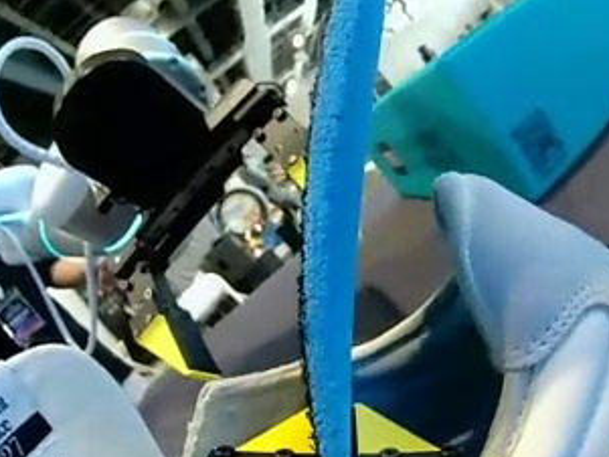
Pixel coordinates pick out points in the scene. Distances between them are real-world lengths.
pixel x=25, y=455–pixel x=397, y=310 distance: 0.30 m.
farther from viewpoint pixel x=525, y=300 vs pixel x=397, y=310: Pixel x=397, y=310.
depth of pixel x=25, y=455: 0.09 m.
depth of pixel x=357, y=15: 0.06 m.
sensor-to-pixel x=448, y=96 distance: 0.32 m.
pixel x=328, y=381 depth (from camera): 0.08 m.
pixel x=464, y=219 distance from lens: 0.10 m.
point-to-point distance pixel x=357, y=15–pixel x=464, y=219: 0.05 m.
